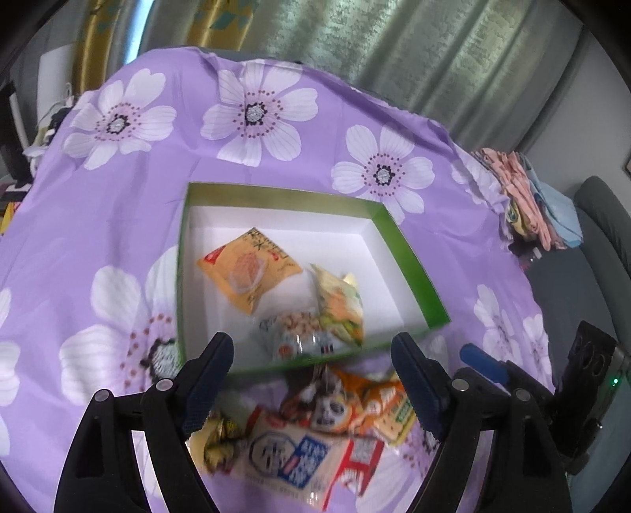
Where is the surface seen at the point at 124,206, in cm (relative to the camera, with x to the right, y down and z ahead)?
(-24.9, -8.4, 24.1)

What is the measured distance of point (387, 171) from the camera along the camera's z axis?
1.611 ft

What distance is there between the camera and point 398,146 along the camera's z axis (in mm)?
468

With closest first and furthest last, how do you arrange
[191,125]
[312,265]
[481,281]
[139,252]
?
[139,252], [312,265], [191,125], [481,281]

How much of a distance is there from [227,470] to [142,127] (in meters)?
0.550

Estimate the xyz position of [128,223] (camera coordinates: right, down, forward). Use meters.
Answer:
(-0.229, -0.057, 0.235)

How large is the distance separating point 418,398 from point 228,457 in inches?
5.23

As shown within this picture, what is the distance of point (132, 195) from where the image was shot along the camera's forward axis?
0.258 metres

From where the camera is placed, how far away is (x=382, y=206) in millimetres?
344

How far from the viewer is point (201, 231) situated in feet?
0.914

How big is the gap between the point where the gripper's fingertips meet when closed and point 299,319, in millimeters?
76

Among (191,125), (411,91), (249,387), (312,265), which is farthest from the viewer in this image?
(411,91)

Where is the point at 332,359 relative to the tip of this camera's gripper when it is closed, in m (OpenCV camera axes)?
(0.014, 0.031, 0.040)

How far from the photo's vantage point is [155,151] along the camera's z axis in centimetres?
33.5

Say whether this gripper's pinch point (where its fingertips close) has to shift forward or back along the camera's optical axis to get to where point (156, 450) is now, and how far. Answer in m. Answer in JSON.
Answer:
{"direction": "back", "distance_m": 0.090}

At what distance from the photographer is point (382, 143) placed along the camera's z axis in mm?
461

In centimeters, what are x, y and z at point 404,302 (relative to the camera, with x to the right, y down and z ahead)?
(12.3, 4.5, 31.3)

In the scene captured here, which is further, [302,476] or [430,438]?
[430,438]

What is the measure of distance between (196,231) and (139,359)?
0.558ft

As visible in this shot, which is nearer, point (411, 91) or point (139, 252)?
point (139, 252)

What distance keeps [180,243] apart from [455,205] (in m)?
0.579

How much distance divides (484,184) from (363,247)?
43.7cm

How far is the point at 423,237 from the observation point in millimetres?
464

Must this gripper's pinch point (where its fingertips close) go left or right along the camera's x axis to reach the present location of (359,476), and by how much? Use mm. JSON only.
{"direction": "right", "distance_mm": 41}

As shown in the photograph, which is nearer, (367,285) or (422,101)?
(367,285)

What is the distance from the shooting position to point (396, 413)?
20.9cm

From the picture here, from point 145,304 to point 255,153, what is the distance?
0.360 m
